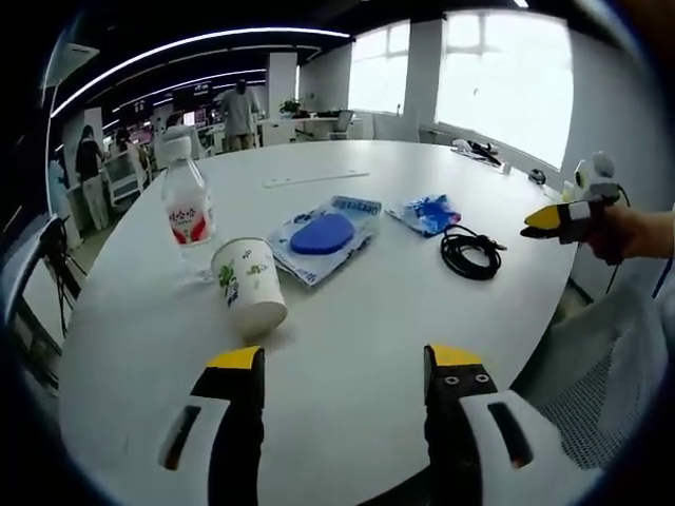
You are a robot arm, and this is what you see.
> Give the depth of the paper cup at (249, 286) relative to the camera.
It's 17.9 cm away.
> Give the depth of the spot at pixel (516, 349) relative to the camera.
It's 18.2 cm away.
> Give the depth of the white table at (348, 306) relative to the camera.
It's 23.7 cm away.
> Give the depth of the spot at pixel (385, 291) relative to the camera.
It's 25.7 cm away.
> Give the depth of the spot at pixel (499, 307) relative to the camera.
It's 23.6 cm away.
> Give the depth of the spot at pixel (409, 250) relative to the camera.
It's 32.6 cm away.
